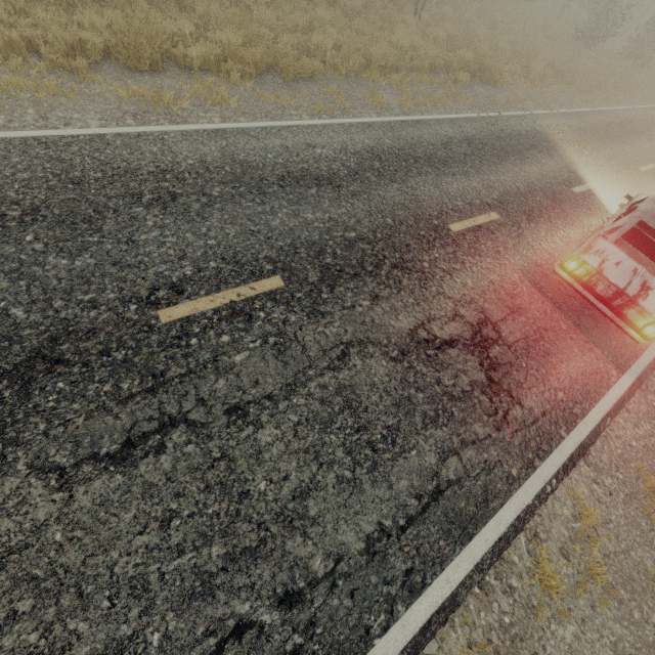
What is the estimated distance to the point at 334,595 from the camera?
9.03ft

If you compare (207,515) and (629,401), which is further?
(629,401)

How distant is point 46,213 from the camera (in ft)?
12.7

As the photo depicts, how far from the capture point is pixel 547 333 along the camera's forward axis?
522cm

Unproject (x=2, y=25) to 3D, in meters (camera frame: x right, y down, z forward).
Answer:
(-5.28, -4.91, 5.32)

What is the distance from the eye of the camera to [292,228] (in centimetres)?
482

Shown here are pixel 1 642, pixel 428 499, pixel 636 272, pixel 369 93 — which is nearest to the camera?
pixel 1 642

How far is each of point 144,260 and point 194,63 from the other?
5.43 meters

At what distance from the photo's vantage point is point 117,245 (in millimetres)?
3873

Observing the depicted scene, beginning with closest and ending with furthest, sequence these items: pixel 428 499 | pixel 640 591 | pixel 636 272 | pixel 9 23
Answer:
pixel 428 499 < pixel 640 591 < pixel 636 272 < pixel 9 23

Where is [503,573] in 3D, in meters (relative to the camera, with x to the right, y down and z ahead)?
(1.79, 2.51, 3.34)

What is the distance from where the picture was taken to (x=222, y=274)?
4043mm

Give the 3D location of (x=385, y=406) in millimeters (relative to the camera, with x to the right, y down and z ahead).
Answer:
(661, 907, 3744)

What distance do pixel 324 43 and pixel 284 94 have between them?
3.04 metres

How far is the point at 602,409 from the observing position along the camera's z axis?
4766 millimetres

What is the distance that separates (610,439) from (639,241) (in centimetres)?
384

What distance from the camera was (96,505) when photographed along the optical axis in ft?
8.48

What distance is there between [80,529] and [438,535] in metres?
3.11

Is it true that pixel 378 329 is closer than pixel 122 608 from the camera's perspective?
No

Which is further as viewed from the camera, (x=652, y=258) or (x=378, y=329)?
(x=652, y=258)

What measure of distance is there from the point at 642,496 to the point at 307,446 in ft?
15.2

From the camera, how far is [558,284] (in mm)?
5992

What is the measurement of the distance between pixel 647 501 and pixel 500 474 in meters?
2.39
